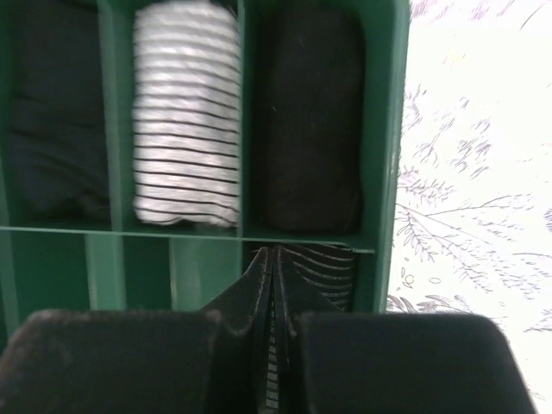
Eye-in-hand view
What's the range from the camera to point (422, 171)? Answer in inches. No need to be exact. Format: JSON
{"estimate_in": 8}
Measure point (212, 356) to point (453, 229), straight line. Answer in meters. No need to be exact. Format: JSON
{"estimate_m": 0.22}
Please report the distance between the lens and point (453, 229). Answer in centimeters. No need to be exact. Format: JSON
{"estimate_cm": 22}
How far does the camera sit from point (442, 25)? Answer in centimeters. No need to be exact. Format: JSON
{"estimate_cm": 20}
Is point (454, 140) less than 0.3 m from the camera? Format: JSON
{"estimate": true}
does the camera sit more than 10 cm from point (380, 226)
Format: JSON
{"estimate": true}
